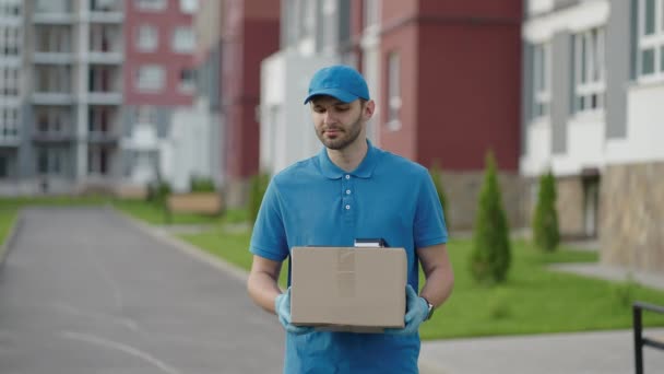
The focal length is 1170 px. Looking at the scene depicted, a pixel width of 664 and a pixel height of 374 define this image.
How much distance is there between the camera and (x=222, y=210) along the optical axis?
1523 inches

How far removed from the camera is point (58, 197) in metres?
77.6

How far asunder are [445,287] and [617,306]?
1040cm

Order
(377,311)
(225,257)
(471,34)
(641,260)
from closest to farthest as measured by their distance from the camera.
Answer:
(377,311) → (641,260) → (225,257) → (471,34)

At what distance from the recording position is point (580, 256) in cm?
2144

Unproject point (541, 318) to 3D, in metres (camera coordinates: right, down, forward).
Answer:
(2.37, 1.49, 13.30)

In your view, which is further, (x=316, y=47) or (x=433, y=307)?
(x=316, y=47)

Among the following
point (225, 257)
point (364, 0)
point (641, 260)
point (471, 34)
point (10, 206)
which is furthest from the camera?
point (10, 206)

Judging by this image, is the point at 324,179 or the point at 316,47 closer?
the point at 324,179

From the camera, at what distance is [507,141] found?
1141 inches

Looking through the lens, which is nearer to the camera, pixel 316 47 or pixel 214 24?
pixel 316 47

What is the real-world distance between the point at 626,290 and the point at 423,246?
33.9ft

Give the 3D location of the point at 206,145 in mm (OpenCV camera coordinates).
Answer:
(-6240, -2044, 58562)

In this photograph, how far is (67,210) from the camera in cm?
5409

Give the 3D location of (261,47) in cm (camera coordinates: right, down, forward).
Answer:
(-303, -598, 5041)

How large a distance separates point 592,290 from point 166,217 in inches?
975

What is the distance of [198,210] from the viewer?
123 ft

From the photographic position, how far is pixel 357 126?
159 inches

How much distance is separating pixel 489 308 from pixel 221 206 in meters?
25.7

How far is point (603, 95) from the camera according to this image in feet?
80.7

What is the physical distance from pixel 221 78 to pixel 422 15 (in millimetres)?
29017

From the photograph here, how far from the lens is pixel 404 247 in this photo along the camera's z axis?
4.08m

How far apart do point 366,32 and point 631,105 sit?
15.5 metres
